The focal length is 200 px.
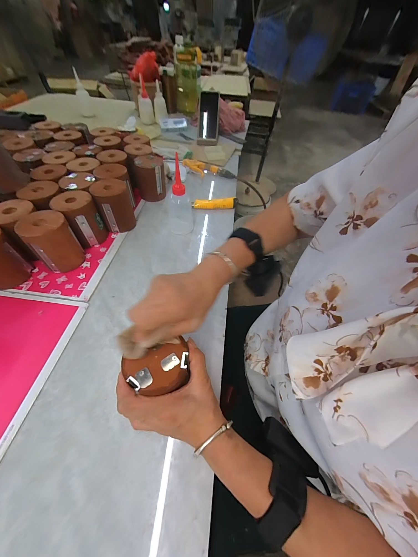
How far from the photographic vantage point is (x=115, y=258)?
461mm

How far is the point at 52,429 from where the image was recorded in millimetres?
272

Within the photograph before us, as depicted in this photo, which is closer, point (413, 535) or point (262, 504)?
point (413, 535)

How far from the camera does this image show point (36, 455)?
255mm

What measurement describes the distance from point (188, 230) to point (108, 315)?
28.6 cm

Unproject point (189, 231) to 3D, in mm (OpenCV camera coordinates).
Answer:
(-53, -125, 537)

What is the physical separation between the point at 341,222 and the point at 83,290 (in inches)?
17.52

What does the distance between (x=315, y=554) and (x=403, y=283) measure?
24.3 cm

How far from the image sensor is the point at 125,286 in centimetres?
42.0

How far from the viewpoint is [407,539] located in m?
0.136

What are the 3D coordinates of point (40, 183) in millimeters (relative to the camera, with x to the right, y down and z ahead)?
(-376, -212, 452)

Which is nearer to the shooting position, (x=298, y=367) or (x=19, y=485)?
(x=298, y=367)

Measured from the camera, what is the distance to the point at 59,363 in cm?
32.4

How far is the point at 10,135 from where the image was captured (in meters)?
0.599

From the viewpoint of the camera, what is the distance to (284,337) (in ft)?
0.792

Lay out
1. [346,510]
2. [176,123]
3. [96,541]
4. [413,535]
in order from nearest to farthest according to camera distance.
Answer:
[413,535]
[346,510]
[96,541]
[176,123]

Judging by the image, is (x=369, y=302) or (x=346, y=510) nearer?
(x=369, y=302)

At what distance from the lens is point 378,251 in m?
0.170

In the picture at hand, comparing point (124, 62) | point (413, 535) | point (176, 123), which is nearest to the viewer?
point (413, 535)

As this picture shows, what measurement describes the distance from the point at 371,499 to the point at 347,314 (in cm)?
13.5

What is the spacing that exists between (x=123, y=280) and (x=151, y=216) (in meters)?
0.220

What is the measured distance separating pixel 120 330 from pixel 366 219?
1.266ft

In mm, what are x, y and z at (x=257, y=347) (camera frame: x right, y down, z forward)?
(88, 127, 372)
